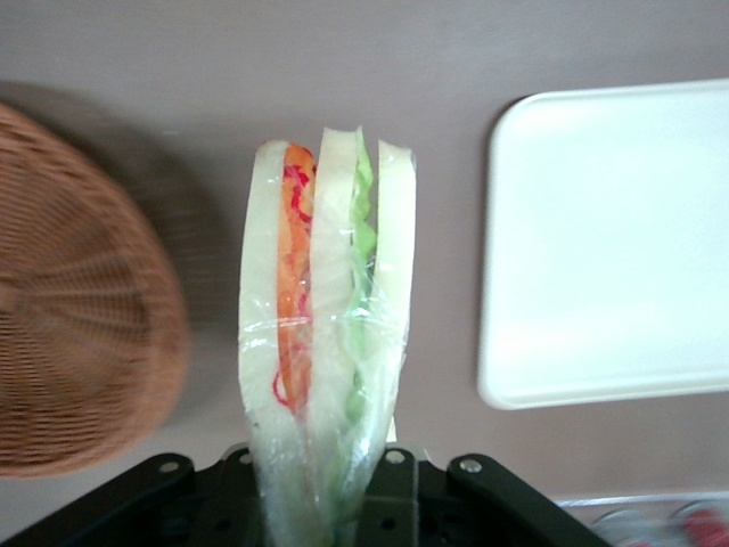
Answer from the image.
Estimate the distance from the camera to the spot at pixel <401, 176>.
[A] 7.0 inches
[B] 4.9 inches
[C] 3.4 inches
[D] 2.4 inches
[B] 4.9 inches
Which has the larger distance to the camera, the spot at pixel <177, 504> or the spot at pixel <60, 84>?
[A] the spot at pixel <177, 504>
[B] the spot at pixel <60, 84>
[B] the spot at pixel <60, 84>
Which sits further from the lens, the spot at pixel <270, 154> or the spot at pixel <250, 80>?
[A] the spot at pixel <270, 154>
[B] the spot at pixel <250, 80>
[B] the spot at pixel <250, 80>
